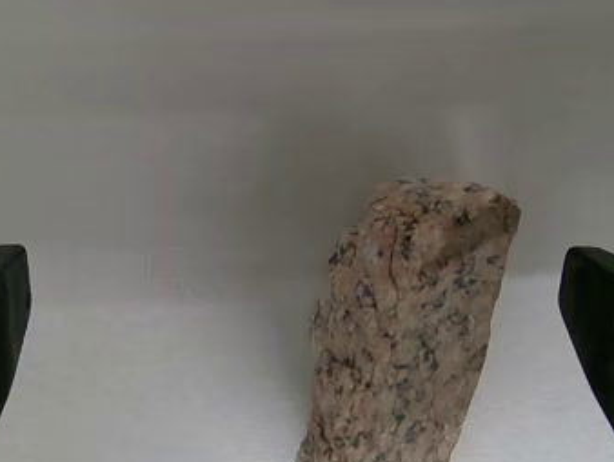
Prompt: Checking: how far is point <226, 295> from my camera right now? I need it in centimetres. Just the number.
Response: 14

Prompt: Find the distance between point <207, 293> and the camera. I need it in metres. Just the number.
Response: 0.13

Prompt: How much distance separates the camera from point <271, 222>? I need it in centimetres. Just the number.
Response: 13

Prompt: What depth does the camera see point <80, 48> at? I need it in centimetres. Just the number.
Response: 13

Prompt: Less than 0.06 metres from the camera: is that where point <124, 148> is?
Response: No.

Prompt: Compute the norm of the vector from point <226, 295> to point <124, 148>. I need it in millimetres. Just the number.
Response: 34

